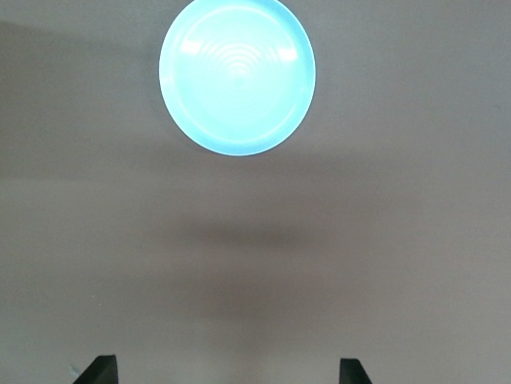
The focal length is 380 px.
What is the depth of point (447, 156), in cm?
50.6
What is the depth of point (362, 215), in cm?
53.1
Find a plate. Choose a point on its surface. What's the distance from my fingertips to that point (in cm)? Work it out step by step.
Where the fingertips would meet: pixel (232, 367), depth ~ 16.4 cm
Plate: pixel (238, 62), depth ~ 45.7 cm
Ahead = object depth - fingertip depth = 45.7 - 16.4 = 29.3 cm
Right of the fingertips ~ -1.2 cm
Down from the fingertips ~ -26.4 cm
Total distance = sqrt(ahead**2 + right**2 + down**2) = sqrt(29.3**2 + (-1.2)**2 + (-26.4)**2) = 39.5 cm
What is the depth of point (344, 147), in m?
0.498
